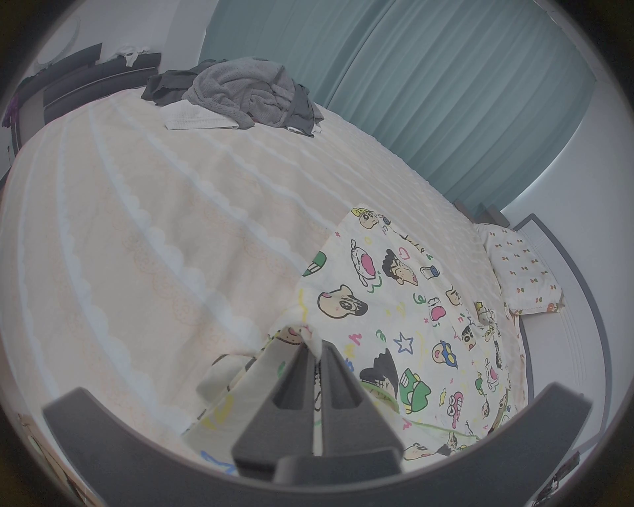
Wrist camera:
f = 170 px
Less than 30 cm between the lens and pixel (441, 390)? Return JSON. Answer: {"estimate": true}
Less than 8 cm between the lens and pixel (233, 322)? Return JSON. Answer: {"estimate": false}
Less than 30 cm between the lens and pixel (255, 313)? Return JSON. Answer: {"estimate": true}
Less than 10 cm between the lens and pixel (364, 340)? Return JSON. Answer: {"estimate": false}
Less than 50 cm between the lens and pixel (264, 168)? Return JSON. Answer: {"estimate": true}
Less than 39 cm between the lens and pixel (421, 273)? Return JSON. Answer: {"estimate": true}
